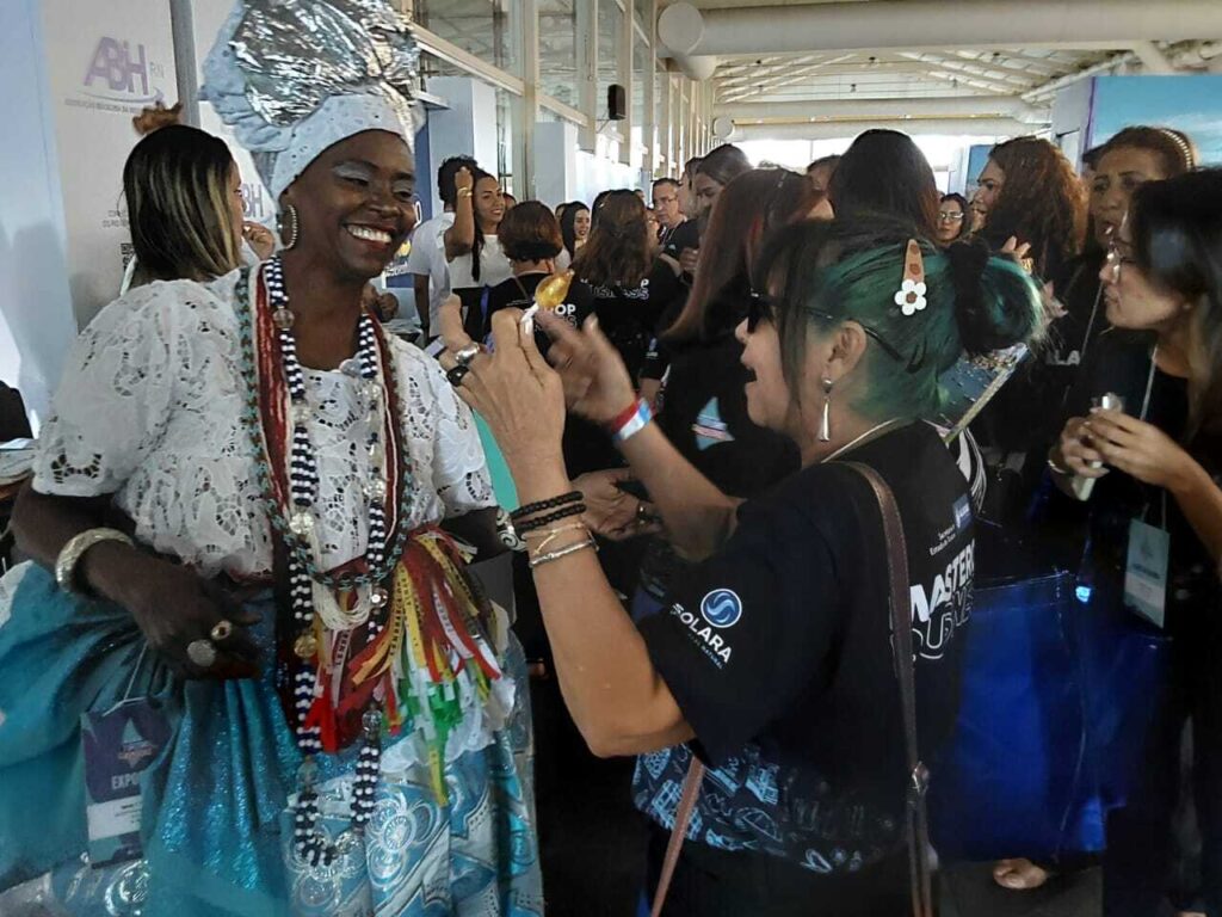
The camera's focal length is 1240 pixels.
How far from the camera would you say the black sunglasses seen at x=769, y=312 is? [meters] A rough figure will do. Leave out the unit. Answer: 1.2
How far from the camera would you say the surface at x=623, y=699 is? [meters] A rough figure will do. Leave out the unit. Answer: 1.0
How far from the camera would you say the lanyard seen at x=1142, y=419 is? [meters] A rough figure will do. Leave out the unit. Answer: 1.6
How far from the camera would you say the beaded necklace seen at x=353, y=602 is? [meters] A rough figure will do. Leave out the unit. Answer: 1.2
